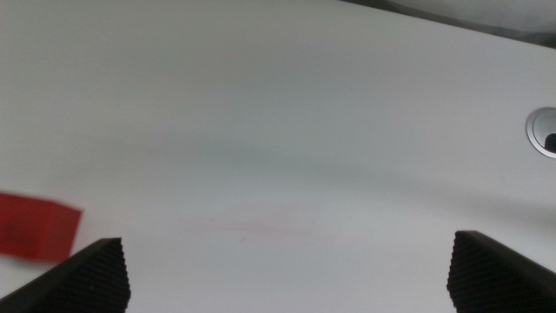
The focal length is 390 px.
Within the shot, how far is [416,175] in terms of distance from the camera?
0.384m

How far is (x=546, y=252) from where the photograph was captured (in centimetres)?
36.6

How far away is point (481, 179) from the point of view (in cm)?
38.5

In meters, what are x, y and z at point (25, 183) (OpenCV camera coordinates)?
(-0.231, 0.024, 0.370)

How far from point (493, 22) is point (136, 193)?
0.427 meters

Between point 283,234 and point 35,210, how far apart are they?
0.681 feet

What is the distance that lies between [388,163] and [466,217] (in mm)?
88

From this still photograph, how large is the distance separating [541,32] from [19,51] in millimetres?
573

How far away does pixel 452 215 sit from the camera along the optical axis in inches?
14.72

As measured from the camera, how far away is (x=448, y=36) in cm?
42.7

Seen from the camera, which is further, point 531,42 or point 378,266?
point 531,42

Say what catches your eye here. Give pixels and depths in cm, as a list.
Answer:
- red cube [37,228]: 31.1 cm

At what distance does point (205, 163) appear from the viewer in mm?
381

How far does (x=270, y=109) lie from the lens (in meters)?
0.399

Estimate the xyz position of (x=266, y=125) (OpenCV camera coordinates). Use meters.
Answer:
(-0.006, -0.033, 0.394)

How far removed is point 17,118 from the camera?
387mm

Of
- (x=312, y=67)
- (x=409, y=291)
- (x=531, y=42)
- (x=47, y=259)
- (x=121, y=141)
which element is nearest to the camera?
(x=47, y=259)

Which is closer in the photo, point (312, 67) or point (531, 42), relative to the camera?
point (312, 67)
